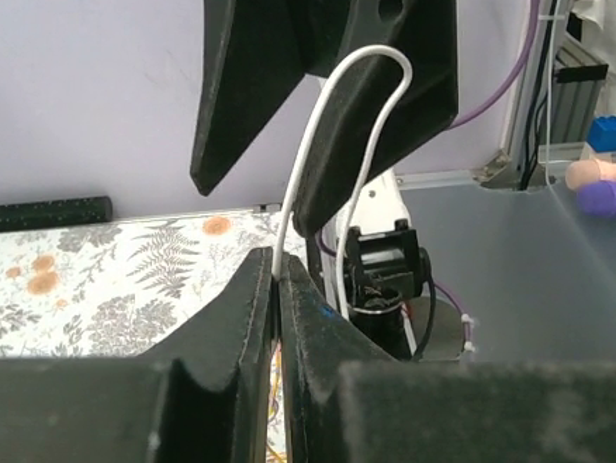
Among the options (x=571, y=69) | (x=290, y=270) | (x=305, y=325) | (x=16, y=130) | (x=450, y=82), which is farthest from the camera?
(x=571, y=69)

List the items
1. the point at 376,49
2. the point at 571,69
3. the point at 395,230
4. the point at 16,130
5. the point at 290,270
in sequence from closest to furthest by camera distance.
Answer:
the point at 290,270
the point at 376,49
the point at 395,230
the point at 16,130
the point at 571,69

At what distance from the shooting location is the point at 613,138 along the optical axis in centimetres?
77.2

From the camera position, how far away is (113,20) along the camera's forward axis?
646mm

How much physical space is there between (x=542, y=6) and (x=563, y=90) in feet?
1.313

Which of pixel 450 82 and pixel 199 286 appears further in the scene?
pixel 199 286

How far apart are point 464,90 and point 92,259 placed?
1.819 feet

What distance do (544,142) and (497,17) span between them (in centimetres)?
19.4

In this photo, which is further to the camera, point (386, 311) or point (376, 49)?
point (386, 311)

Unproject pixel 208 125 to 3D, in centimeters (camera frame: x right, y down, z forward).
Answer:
(-3.8, -4.1, 20.9)

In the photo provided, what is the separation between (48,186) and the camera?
799 mm

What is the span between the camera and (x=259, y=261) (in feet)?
0.435

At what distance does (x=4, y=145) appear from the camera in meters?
0.747

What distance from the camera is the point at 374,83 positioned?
17.7 centimetres

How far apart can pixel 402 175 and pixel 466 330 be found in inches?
11.64

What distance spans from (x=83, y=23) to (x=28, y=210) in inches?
11.93

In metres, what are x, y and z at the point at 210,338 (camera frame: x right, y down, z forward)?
(-0.015, 0.016, 0.086)

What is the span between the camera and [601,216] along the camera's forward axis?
0.735 metres

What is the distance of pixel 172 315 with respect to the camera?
0.650 metres

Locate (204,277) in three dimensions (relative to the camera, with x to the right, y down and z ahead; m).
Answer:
(-0.131, 0.058, 0.696)

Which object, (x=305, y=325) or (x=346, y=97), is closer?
(x=305, y=325)

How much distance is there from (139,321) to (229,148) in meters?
0.474

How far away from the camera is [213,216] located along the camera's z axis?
0.791 m
